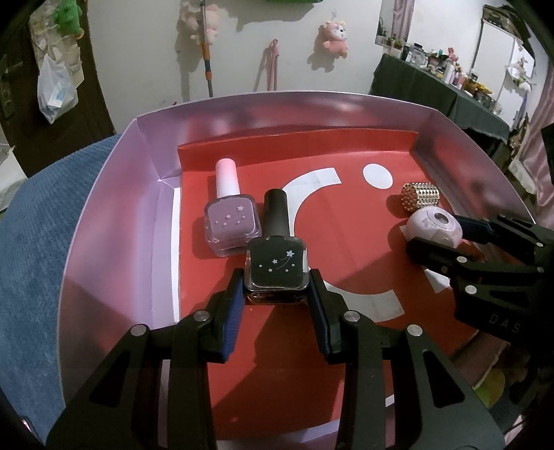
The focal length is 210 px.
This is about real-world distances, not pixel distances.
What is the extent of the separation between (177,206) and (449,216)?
22.2 centimetres

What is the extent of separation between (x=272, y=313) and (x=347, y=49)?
1.44 m

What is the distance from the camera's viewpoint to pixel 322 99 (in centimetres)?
15.6

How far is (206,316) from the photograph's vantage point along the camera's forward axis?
7.6 centimetres

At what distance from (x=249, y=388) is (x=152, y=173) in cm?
17.5

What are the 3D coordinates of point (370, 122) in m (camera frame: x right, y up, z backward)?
(0.095, 0.098, -0.182)

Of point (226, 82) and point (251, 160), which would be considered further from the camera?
point (226, 82)

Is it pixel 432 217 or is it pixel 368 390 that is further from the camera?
pixel 432 217

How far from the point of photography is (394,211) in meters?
0.17

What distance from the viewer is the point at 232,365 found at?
0.10 metres

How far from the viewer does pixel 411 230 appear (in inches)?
5.47

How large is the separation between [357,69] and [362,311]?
1570mm

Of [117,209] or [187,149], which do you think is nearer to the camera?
[117,209]

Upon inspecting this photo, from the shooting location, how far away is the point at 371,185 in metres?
0.18

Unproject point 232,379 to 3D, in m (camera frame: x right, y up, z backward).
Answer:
(-0.023, -0.085, -0.090)

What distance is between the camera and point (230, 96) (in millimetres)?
138

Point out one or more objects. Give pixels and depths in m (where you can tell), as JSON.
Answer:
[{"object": "dark cluttered table", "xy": [440, 87]}, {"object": "case", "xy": [435, 227], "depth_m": 0.125}, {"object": "black nail polish bottle", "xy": [276, 263], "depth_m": 0.113}, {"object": "lilac nail polish bottle", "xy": [231, 222], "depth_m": 0.130}, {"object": "lilac box", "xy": [104, 242], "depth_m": 0.082}]

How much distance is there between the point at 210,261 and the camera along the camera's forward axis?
5.27 inches
